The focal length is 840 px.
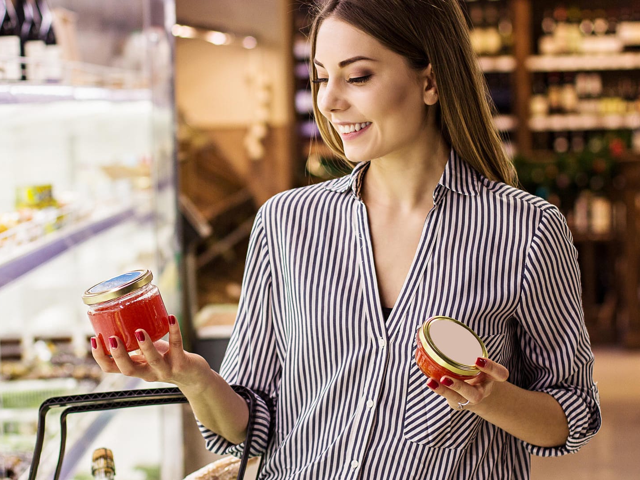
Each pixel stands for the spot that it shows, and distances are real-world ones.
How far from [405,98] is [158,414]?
1.74 metres

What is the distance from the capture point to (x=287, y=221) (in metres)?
1.39

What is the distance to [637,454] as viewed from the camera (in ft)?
14.9

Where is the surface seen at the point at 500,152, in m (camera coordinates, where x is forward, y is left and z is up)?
(1.43, -0.30, 0.15)

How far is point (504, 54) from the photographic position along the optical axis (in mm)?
7909

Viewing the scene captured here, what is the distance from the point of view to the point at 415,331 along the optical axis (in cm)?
128

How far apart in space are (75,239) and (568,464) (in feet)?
10.4

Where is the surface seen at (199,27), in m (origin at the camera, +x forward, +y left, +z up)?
(6.09, 0.88, 1.56)

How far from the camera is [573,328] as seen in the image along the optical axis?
1321 millimetres

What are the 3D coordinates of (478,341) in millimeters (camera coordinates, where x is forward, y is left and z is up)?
(1113, -209, -133)

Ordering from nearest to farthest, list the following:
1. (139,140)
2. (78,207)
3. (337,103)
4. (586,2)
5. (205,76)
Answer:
(337,103) < (78,207) < (139,140) < (205,76) < (586,2)

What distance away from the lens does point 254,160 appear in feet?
22.2

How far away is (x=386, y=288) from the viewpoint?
52.7 inches

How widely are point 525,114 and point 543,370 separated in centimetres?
668

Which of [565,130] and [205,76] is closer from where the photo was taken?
[205,76]

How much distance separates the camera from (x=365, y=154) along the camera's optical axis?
1.27 m

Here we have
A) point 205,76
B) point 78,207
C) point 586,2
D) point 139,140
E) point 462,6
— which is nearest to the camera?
point 462,6

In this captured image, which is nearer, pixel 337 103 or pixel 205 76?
pixel 337 103

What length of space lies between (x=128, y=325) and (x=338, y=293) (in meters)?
0.39

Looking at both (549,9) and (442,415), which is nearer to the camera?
(442,415)

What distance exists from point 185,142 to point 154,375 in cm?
270

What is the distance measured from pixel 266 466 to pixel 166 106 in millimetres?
1741

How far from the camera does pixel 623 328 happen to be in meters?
6.90
